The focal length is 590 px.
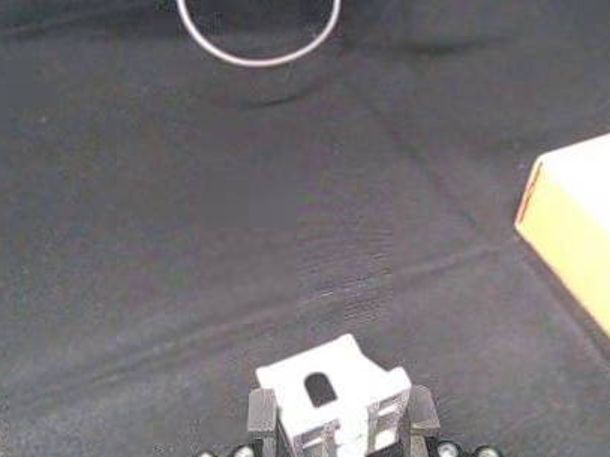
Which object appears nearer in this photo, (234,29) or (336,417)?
(336,417)

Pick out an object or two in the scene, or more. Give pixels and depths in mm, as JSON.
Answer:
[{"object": "bracket", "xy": [334, 420], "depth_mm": 149}]

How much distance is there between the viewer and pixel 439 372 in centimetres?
21.3

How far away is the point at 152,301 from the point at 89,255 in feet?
0.127

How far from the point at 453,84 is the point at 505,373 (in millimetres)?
177

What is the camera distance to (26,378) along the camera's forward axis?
212 mm

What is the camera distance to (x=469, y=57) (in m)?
0.348

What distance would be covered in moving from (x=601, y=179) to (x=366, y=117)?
0.382ft

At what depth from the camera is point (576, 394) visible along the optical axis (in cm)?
20.7

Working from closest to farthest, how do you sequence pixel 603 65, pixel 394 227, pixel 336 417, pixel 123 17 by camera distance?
1. pixel 336 417
2. pixel 394 227
3. pixel 603 65
4. pixel 123 17

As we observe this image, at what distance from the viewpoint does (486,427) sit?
200 millimetres

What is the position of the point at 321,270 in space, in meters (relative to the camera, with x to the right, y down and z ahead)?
(0.007, 0.017, 0.243)

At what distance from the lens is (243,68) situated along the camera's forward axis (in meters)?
0.339

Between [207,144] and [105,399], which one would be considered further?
[207,144]

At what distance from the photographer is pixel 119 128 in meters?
0.304

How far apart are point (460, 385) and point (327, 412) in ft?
0.257

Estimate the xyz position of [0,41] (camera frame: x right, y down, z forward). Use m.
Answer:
(-0.191, -0.118, 0.360)

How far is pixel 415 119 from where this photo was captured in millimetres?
308
